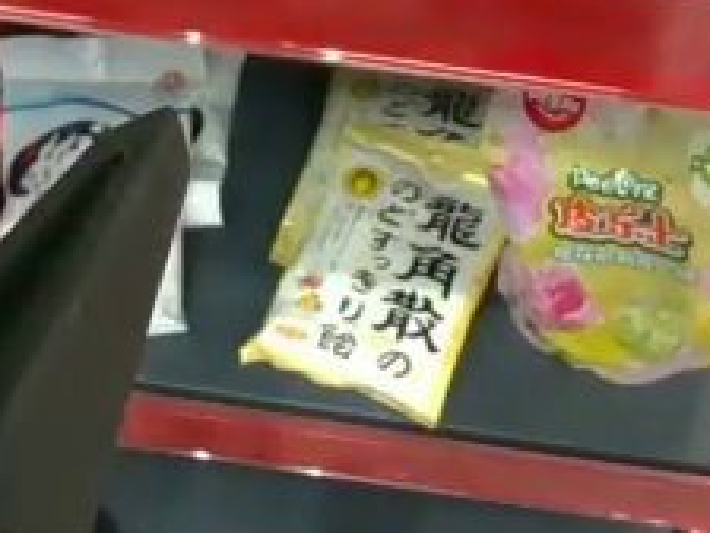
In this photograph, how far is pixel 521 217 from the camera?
57.9 centimetres

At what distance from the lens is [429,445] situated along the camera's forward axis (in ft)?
2.13

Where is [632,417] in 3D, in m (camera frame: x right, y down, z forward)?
(0.172, 0.094, 0.637)

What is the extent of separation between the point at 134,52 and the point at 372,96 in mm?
165

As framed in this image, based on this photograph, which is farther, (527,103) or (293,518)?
(293,518)

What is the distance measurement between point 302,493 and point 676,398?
49.9 centimetres

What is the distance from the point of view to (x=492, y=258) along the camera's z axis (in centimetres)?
67.4

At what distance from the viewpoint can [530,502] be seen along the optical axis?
2.176 ft

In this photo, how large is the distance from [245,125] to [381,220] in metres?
0.14

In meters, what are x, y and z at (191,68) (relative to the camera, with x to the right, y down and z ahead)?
(-0.111, -0.137, 0.726)

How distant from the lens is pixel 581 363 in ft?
2.11

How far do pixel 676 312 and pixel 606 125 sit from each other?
12.5 centimetres

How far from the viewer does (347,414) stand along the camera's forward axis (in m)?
0.65

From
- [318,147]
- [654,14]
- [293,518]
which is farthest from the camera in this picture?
[293,518]

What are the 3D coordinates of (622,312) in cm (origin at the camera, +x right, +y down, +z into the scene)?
(15.5, 2.7, 59.4)

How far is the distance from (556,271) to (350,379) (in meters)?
0.14

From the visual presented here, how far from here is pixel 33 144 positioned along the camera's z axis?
712 mm

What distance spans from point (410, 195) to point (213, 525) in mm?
490

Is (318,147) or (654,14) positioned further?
(318,147)

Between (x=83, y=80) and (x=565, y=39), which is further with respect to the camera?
(x=83, y=80)

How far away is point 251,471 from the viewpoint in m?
1.06

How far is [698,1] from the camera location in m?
0.27

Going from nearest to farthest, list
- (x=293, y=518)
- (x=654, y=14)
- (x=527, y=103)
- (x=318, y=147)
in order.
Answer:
1. (x=654, y=14)
2. (x=527, y=103)
3. (x=318, y=147)
4. (x=293, y=518)
